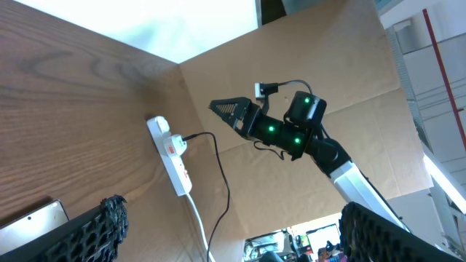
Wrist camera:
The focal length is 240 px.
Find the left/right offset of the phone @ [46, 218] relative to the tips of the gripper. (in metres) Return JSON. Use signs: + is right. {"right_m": -0.214}
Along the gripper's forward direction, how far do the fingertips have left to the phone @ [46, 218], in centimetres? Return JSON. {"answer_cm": 12.4}
